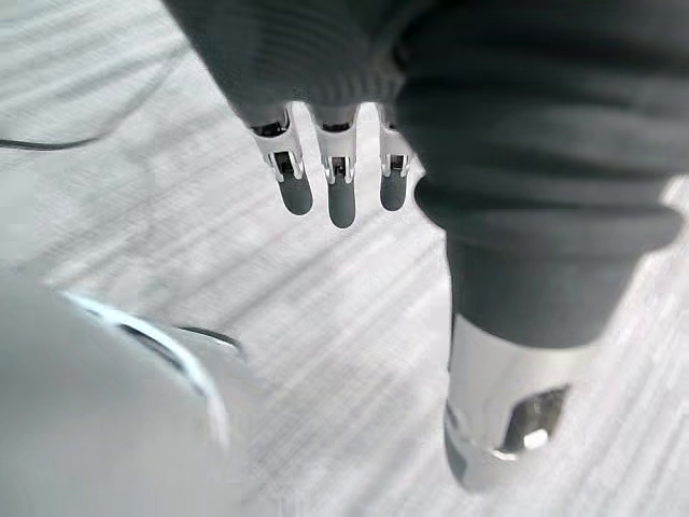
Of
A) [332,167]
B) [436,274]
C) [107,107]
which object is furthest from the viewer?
[436,274]

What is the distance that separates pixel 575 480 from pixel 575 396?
8.01 inches

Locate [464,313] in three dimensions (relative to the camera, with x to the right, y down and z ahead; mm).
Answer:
(29, 12, 84)

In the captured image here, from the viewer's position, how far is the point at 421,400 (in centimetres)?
63.8

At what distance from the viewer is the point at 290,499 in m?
0.52

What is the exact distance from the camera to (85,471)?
153mm

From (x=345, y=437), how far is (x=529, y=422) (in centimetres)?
54.1

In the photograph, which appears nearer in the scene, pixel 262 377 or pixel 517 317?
pixel 517 317

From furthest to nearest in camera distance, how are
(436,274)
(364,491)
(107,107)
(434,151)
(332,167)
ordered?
(436,274) > (364,491) > (107,107) > (332,167) > (434,151)

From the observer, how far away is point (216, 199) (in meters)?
0.52

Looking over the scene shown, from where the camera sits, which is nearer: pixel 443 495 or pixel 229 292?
pixel 229 292

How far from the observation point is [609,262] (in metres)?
0.07

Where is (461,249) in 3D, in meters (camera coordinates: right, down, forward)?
(0.025, -0.004, 0.074)

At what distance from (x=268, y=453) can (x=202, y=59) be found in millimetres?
564

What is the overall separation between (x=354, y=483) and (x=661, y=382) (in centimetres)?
112.0

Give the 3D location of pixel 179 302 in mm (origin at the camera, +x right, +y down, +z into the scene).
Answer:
(-258, 50, 484)

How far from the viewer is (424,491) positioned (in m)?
0.62

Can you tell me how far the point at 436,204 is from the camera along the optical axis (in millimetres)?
71

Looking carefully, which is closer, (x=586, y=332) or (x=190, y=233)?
(x=586, y=332)

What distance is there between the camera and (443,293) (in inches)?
27.24

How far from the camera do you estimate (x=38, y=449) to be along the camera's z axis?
0.436 feet

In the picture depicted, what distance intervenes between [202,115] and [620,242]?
60.2 centimetres

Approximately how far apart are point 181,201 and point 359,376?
0.41m
